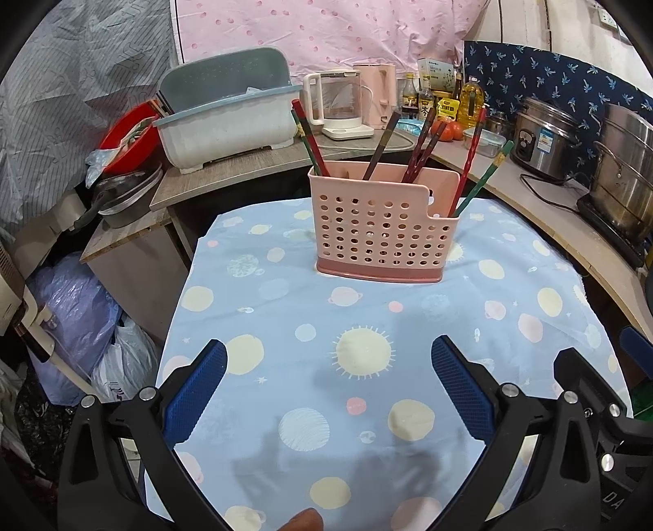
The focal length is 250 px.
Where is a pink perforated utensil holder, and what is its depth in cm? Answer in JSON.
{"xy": [377, 229], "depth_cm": 29.5}
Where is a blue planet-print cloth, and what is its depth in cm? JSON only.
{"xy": [329, 411], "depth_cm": 21.7}
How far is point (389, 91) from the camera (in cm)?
65.9
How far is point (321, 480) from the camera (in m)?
0.164
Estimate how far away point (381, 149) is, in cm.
21.8
